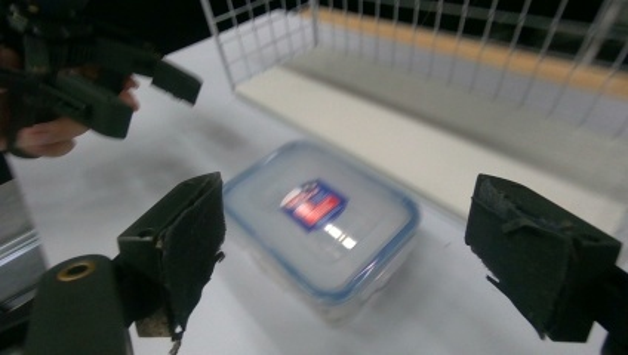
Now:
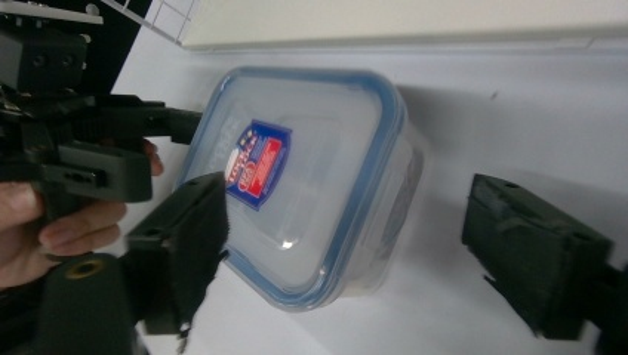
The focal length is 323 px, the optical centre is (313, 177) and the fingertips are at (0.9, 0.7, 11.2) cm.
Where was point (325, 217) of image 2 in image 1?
[359, 257]
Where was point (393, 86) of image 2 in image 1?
[421, 211]
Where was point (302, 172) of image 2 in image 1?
[349, 227]
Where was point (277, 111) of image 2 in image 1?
[338, 183]
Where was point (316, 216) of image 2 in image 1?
[353, 254]
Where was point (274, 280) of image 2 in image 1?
[307, 279]
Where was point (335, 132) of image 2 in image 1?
[377, 216]
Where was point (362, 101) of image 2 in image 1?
[398, 208]
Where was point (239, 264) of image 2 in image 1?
[281, 261]
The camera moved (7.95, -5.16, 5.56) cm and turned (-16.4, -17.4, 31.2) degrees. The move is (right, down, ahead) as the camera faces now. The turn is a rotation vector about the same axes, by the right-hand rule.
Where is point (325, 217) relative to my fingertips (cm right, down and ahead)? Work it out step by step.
Same point in image 1: (359, 257)
Lens distortion: small
With the camera's turn undone = (359, 257) rotated by (16.4, 17.4, -31.2) degrees = (475, 104)
Disparity in x = 475 − 325 = 150 px
Pixels from centre = 475 − 313 = 162 px
Depth = (focal length × move right − pixels from centre × move ahead) ÷ disparity = (323 × 7.95 − 162 × 5.56) ÷ 150 = (2567.85 − 900.72) ÷ 150 = 1667.13 ÷ 150 = 11.1 cm
Right of the camera = (x − centre x) × depth ÷ focal length = (325 − 313) × 11.1 ÷ 323 = 0.4 cm
Down from the camera = (y − centre y) × depth ÷ focal length = (217 − 177) × 11.1 ÷ 323 = 1.4 cm
From the fingertips = (right, down, depth) − fingertips = (0.4, 1.4, 11.1) − (0.9, 0.7, 11.2) = (-0.5, 0.7, -0.1) cm
Would the fingertips close on that exact spot? yes
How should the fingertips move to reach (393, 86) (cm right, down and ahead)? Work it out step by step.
Same point in image 1: (421, 211)
Lens distortion: small
With the camera's turn undone = (421, 211) rotated by (16.4, 17.4, -31.2) degrees = (524, 14)
Disparity in x = 524 − 393 = 131 px
Pixels from centre = 524 − 313 = 211 px
Depth = (focal length × move right − pixels from centre × move ahead) ÷ disparity = (323 × 7.95 − 211 × 5.56) ÷ 131 = (2567.85 − 1173.16) ÷ 131 = 1394.69 ÷ 131 = 10.6 cm
Right of the camera = (x − centre x) × depth ÷ focal length = (393 − 313) × 10.6 ÷ 323 = 2.6 cm
Down from the camera = (y − centre y) × depth ÷ focal length = (86 − 177) × 10.6 ÷ 323 = -3.0 cm
From the fingertips = (right, down, depth) − fingertips = (2.6, -3.0, 10.6) − (0.9, 0.7, 11.2) = (1.7, -3.7, -0.6) cm
Would the fingertips close on that exact spot? no
